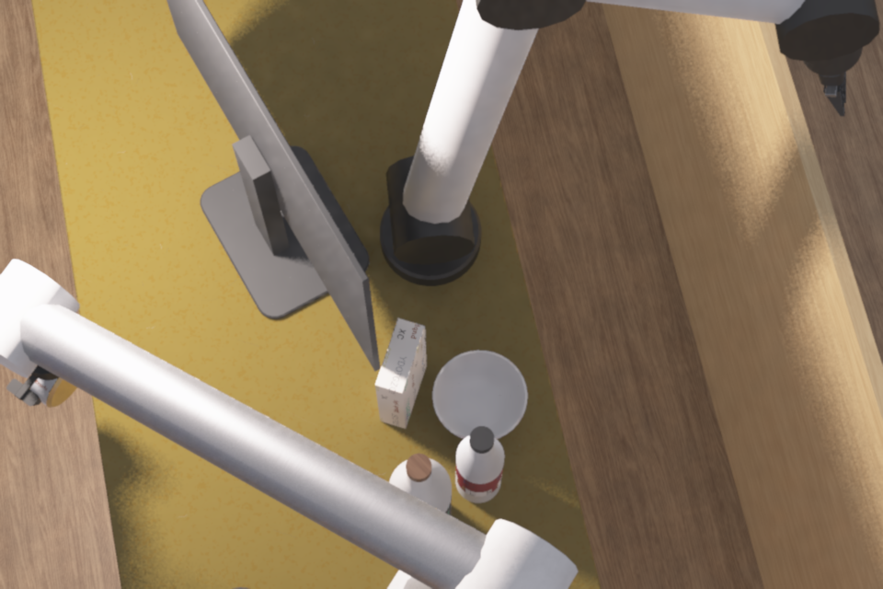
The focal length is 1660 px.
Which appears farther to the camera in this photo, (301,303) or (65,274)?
(65,274)

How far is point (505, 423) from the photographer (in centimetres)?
221.4

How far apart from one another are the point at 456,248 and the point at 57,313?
596 millimetres

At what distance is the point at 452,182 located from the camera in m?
2.026

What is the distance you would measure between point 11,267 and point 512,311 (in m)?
0.732

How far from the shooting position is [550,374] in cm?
290.4

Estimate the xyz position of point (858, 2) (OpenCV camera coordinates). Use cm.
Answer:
(43.1, -30.2, 171.9)

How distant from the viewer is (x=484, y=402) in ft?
7.336

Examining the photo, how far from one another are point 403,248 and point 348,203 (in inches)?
7.50

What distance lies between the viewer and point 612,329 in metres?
2.931

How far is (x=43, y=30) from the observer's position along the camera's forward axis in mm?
2424

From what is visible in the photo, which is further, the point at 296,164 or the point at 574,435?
the point at 574,435

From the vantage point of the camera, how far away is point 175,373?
172.7 cm

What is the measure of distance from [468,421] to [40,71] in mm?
1308

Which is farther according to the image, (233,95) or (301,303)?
(301,303)

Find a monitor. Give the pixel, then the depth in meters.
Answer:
[272, 191], 2.107 meters

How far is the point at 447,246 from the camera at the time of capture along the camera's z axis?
7.162 feet

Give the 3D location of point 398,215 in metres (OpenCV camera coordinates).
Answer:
(-0.056, -0.103, 2.175)

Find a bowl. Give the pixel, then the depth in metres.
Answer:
(479, 394), 2.240 metres
